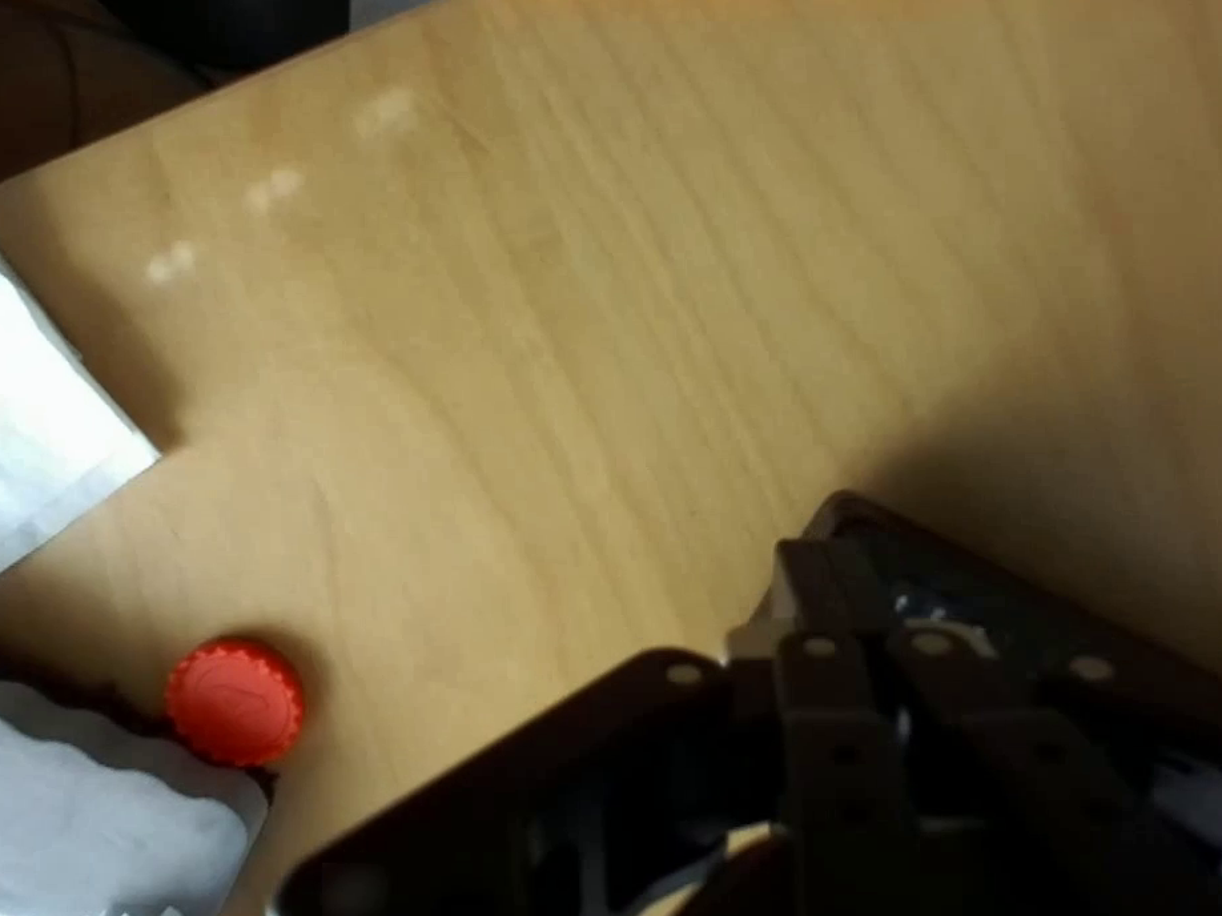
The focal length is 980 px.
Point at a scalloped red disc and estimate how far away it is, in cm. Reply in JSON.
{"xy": [233, 700], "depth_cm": 22.7}
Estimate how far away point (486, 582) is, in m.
0.219
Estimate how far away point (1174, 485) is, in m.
0.201
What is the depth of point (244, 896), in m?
0.252
